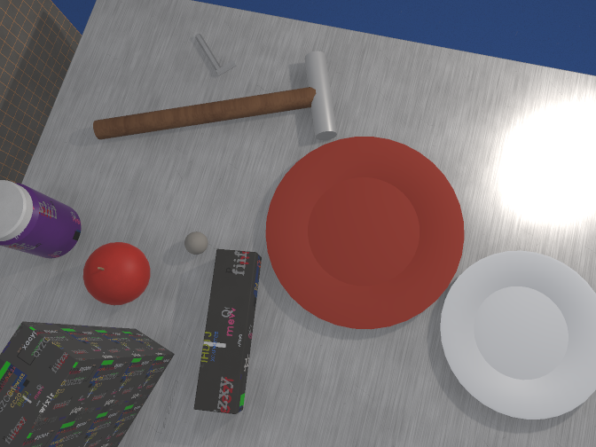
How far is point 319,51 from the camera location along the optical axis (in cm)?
62.8

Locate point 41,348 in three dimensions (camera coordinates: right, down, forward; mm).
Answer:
(-196, 96, 387)

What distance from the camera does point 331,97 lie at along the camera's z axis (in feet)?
2.042

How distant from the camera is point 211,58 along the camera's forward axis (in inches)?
26.08

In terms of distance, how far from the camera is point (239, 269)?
56.1cm

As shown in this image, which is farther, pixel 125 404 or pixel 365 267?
pixel 365 267

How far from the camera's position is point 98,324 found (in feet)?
1.978

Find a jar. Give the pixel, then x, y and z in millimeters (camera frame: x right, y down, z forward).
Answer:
[23,219], at (-285, -4, 527)

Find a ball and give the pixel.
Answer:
[196, 243]

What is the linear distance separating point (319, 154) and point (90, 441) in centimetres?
39.0

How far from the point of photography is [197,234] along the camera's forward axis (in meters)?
0.590

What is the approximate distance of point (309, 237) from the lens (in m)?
0.595

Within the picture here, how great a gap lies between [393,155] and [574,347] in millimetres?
292

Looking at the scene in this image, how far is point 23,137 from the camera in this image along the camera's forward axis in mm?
845

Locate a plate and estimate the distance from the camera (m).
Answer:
(525, 334), 0.543 m

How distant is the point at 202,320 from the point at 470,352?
1.005 ft

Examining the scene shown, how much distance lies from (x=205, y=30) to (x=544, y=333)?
1.869 feet

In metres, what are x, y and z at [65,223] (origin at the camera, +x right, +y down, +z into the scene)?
(-0.273, 0.000, 0.593)
